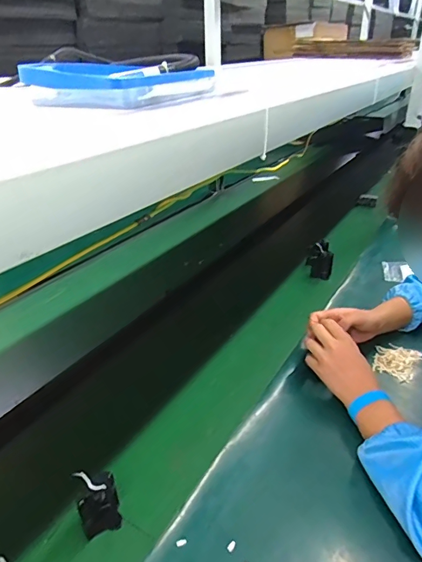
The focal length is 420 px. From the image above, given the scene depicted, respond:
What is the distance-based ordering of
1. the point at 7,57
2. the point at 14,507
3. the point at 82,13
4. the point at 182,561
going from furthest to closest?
the point at 82,13
the point at 7,57
the point at 14,507
the point at 182,561

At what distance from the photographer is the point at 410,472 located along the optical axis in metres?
0.52

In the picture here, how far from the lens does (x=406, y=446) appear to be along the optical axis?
543 mm

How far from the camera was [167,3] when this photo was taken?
1792 mm

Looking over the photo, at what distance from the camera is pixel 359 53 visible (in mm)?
2135

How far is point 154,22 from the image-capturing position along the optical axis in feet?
5.72

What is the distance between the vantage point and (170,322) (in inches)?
31.46

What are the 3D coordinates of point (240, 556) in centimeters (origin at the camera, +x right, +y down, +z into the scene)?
(3.4, 32.2, 49.6)

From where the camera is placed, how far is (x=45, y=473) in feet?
2.27

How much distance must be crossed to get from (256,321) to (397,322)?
0.28m

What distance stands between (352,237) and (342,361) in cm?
111.8

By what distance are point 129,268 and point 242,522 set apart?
0.84 metres

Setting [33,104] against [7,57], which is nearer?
[33,104]

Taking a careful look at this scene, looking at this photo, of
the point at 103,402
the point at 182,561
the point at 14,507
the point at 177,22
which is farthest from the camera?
the point at 177,22

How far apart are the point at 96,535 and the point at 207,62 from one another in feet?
4.95

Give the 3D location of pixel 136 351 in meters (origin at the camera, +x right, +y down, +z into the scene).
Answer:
(-0.134, 0.128, 0.769)

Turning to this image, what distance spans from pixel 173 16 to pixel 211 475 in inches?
73.38

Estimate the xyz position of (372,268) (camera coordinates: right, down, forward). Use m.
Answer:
(0.447, -0.034, 1.175)

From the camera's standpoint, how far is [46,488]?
0.69 metres

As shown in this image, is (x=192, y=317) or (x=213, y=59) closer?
(x=192, y=317)

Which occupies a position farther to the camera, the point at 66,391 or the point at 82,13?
the point at 82,13

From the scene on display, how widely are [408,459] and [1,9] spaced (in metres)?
1.48

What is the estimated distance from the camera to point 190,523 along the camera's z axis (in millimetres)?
526
